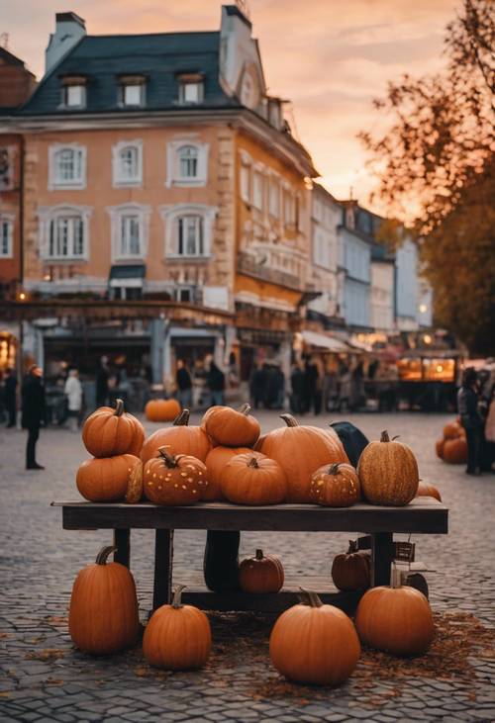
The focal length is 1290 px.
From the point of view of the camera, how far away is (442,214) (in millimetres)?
27453

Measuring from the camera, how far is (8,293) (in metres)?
54.3

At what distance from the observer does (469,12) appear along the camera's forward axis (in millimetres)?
25078

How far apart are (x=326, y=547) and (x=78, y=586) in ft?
15.1

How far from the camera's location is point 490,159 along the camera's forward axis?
26.1m

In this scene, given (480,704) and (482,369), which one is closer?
(480,704)

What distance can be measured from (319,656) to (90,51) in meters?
51.4

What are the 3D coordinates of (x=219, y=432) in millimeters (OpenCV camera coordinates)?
(-167, 421, 7645)

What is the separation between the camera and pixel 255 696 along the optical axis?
6.11m

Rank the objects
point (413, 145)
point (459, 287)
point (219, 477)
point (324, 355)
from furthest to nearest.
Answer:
point (324, 355) > point (459, 287) > point (413, 145) > point (219, 477)

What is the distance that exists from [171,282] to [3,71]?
40.5 feet

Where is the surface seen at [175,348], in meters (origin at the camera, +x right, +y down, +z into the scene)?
(-2.80, -0.50, 50.44)

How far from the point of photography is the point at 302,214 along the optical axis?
66.3m

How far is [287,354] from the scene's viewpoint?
59094 millimetres

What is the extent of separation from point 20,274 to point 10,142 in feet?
18.3

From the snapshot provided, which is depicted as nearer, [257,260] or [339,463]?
[339,463]

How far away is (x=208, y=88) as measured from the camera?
2069 inches

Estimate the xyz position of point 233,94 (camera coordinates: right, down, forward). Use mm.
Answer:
(-583, -10847, 52469)

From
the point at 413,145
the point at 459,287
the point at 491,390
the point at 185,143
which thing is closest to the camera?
the point at 491,390

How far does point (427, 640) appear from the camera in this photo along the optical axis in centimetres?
687

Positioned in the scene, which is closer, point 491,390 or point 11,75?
point 491,390

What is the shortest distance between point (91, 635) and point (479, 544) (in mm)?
5643

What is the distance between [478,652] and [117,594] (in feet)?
6.51
